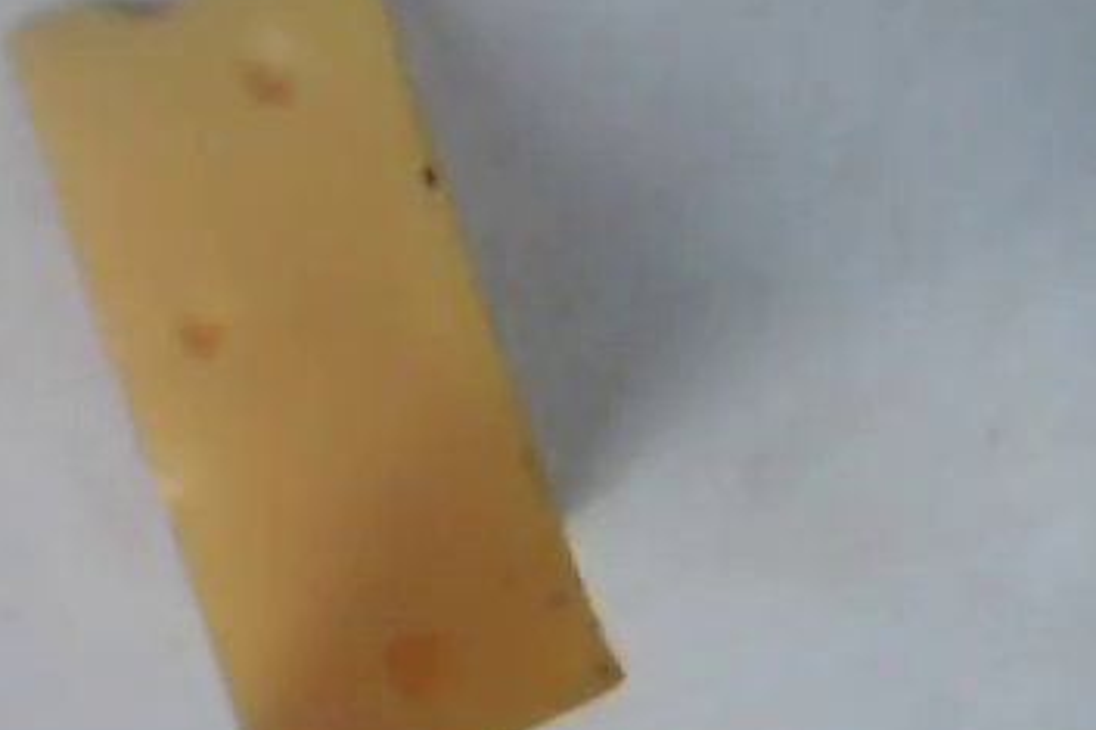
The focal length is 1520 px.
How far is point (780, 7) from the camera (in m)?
0.150
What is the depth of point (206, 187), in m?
0.126
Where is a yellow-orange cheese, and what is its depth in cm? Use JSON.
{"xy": [305, 377], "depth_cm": 12.5}
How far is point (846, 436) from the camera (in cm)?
17.9
